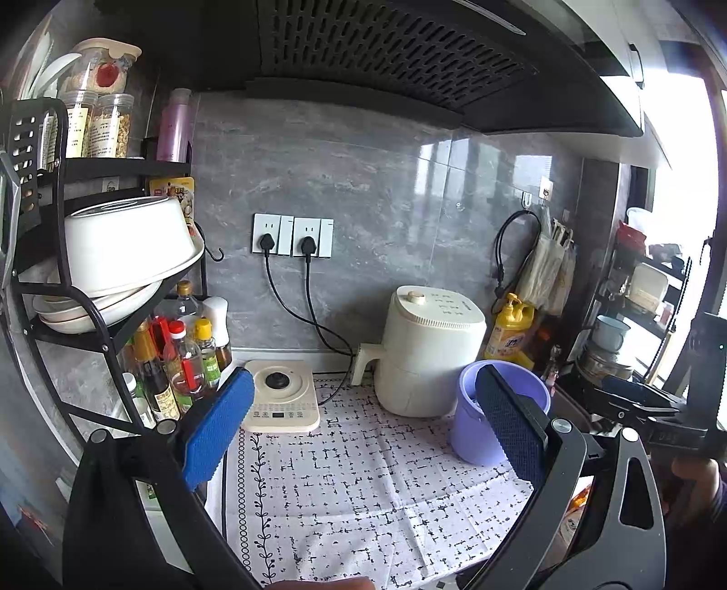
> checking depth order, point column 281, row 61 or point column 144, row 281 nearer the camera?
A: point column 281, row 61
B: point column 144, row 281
B: point column 144, row 281
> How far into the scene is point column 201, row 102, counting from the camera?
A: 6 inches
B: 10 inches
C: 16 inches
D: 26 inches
C: 16 inches
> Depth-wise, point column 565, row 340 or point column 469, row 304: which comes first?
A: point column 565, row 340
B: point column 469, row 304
B: point column 469, row 304
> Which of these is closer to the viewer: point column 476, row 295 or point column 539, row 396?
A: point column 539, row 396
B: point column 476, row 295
A: point column 539, row 396
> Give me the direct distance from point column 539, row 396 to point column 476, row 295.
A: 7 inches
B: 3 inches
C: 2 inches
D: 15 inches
D: 15 inches
